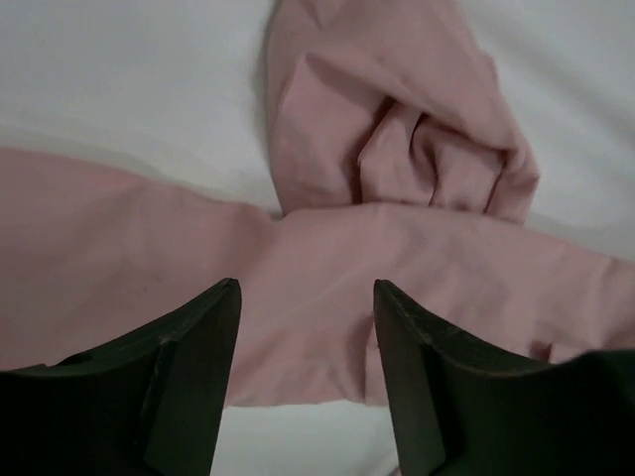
Q: How much distance separates the camera from the folded trouser leg seen at column 397, row 159, in cm? Round it. Number only.
A: 28
Q: How much distance separates the camera from the point at column 87, row 217, in cm? Round it. Number only.
A: 25
Q: How much distance separates the camera from the point at column 294, row 380, in cm? Round it. Number only.
A: 33
Q: How much distance separates the camera from the point at column 447, row 145, in cm? Round it. Number only.
A: 30
Q: How much distance separates the camera from the point at column 321, row 260, in cm? Round it. Number only.
A: 27
